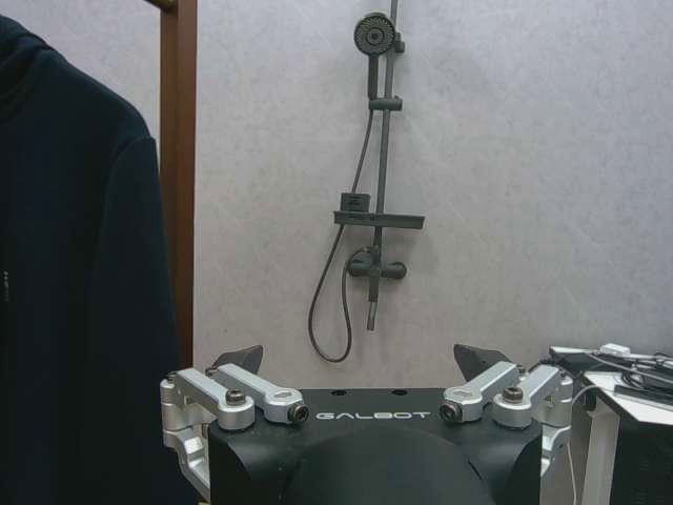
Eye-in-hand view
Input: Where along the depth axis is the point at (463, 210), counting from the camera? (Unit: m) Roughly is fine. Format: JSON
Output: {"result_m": 1.4}
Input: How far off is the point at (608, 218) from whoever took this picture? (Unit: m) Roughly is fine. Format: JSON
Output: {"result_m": 1.3}
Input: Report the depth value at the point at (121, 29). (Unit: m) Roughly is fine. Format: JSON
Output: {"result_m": 1.5}
